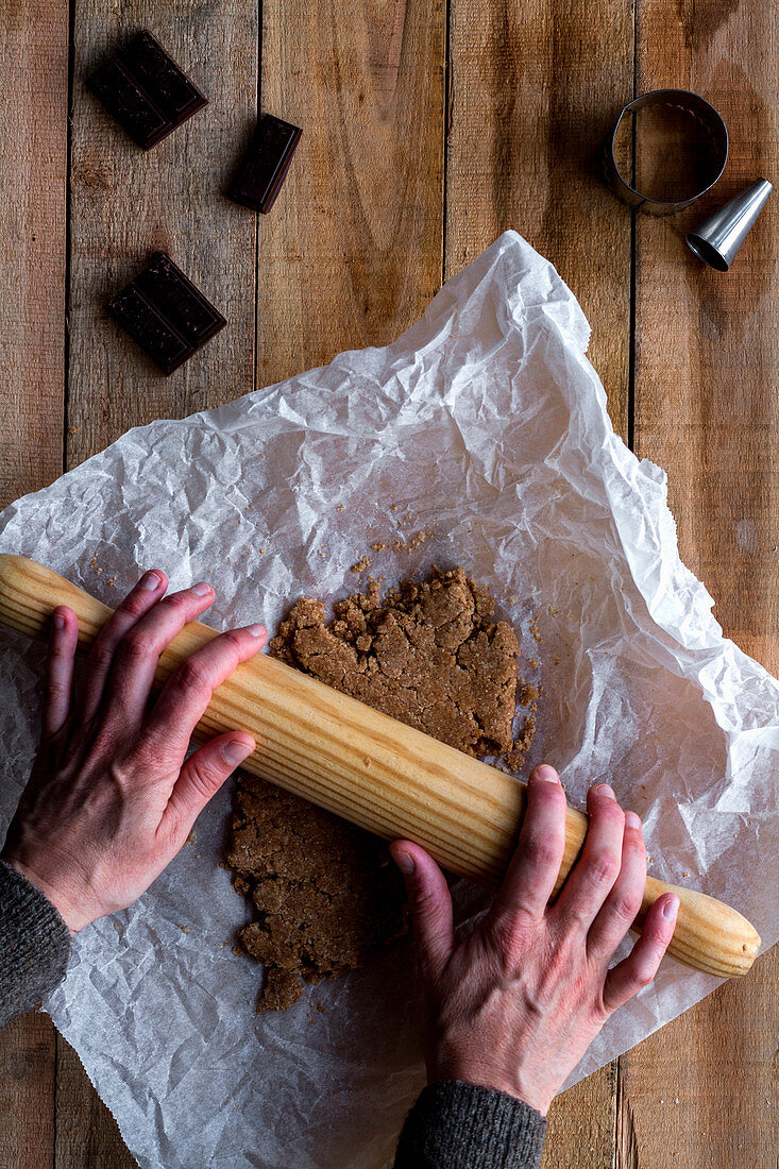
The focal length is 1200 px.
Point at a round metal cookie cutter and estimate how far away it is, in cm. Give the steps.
Pixel: (699, 117)
Opposite edges: (625, 202), (707, 102)
Apparent span = sqrt((707 - 625)^2 + (202 - 102)^2) = 129 px
Real span: about 6.9 cm
Distance = focal length * real span / apparent span = 1200 * 6.9 / 129 = 64.2 cm
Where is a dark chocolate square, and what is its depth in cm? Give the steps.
Pixel: (165, 314)
Opposite edges: (136, 276), (196, 351)
Apparent span = sqrt((196 - 136)^2 + (351 - 276)^2) = 96 px
Real span: about 5.0 cm
Distance = focal length * real span / apparent span = 1200 * 5.0 / 96 = 62.5 cm
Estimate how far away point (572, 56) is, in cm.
64.5
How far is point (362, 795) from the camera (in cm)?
54.1
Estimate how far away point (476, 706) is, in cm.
58.9
